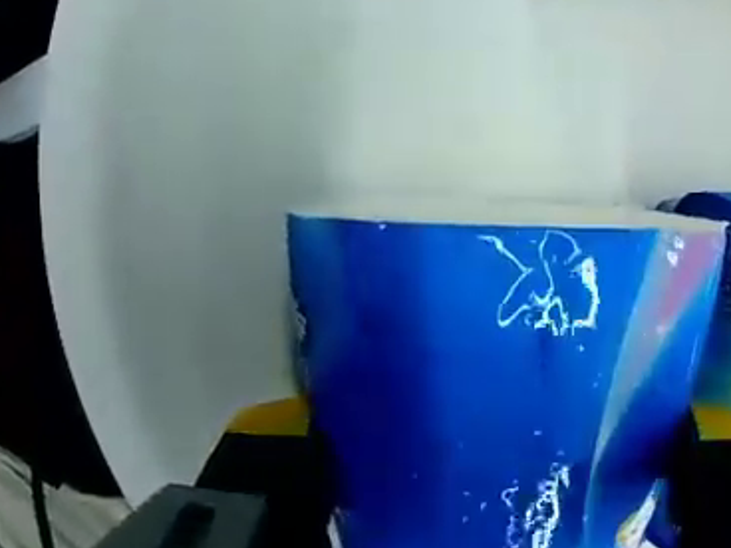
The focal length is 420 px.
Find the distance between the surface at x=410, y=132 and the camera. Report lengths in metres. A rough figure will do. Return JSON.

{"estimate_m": 0.12}

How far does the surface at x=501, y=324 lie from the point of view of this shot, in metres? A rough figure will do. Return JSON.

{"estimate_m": 0.06}

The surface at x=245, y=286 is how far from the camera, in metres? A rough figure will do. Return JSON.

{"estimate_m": 0.14}

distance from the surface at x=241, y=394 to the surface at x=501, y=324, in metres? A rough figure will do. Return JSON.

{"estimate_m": 0.12}

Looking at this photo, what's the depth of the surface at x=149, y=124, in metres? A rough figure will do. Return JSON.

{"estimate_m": 0.13}

